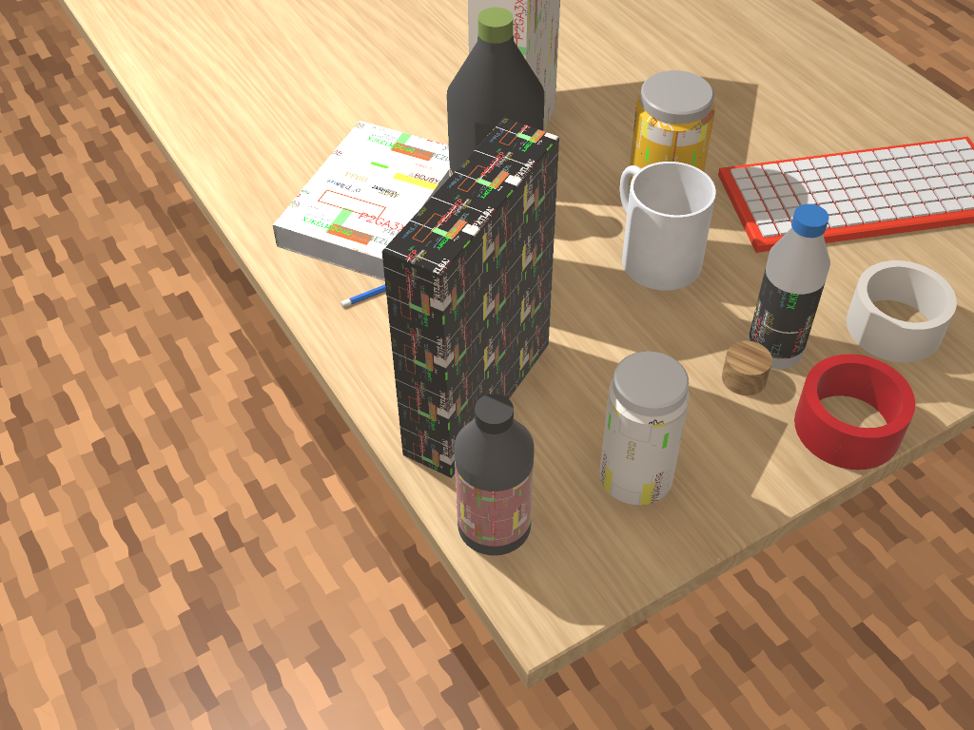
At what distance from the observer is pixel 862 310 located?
3.693 feet

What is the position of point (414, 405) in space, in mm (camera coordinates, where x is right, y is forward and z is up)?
(-63, 995, -35)

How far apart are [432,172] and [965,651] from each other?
1.076 meters

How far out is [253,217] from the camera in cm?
127.9

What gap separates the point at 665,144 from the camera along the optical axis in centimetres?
118.7

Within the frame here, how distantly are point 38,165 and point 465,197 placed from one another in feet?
5.935

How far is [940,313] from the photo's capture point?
44.96 inches

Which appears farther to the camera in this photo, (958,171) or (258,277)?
(958,171)

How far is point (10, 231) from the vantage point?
7.552 ft

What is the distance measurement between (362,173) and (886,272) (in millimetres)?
563

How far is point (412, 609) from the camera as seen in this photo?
1.747 metres

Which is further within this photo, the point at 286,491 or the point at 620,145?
the point at 286,491

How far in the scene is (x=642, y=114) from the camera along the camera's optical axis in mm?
1188

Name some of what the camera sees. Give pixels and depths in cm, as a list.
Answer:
- cylinder [747,368]: 109.1 cm
- keyboard [857,191]: 127.5 cm

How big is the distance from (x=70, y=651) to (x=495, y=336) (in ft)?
3.404

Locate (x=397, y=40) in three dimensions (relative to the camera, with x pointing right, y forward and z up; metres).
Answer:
(-0.116, 1.500, 0.421)

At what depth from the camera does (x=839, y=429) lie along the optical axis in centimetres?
102.1

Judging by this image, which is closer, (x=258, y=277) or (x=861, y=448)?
(x=861, y=448)
